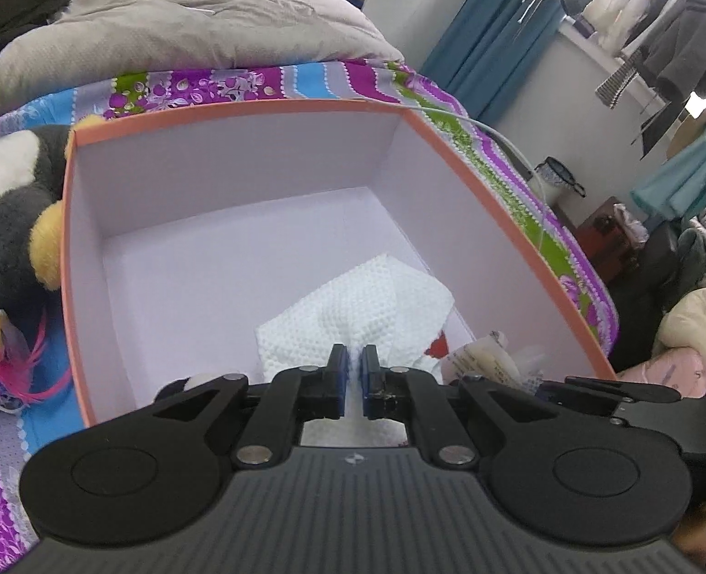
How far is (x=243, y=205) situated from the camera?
0.30 meters

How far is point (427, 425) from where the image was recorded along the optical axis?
2.81 inches

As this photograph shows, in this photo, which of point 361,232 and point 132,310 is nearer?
point 132,310

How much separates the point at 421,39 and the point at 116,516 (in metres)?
2.31

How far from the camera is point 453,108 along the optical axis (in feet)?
2.04

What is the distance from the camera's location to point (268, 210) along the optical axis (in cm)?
31.8

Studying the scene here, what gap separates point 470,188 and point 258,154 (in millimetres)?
182

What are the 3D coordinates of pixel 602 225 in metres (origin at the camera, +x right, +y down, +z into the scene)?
(1.085, -0.259, 1.187)

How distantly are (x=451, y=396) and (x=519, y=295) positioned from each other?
20.6 centimetres

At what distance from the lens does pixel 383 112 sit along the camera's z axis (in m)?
0.29

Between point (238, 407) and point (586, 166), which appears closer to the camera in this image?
point (238, 407)

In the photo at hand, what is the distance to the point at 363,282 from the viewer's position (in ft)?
0.62

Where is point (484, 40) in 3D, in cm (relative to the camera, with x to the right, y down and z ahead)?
(79.8, -149.4, 157.4)

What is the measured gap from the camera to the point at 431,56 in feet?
6.00

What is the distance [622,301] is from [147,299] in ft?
5.14

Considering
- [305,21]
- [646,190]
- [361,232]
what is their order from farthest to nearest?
[646,190] → [305,21] → [361,232]

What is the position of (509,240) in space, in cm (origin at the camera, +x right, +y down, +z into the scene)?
(12.8, -3.7, 25.9)

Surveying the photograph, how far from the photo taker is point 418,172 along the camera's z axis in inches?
12.56

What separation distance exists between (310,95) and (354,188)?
0.21 metres

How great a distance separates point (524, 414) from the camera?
77 mm

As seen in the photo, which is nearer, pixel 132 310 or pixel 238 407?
pixel 238 407

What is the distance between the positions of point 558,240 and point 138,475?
61.7 cm

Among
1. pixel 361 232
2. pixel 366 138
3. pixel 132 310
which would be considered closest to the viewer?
pixel 132 310
